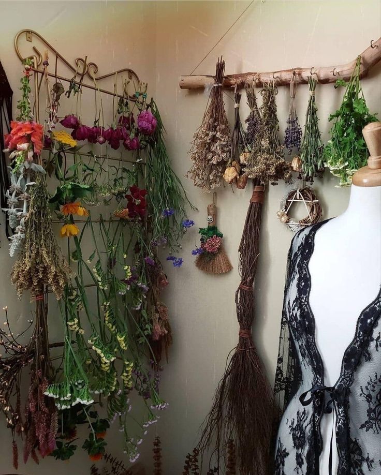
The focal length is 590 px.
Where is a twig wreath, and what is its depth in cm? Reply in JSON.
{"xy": [308, 204], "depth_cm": 180.8}
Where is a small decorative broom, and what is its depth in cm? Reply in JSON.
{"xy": [211, 246], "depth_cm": 198.3}
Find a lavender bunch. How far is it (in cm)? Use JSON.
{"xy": [292, 125], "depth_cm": 178.9}
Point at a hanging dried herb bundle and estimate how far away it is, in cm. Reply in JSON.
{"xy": [211, 139], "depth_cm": 187.8}
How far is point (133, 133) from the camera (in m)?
1.929
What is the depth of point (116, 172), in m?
1.995
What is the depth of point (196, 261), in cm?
205.2
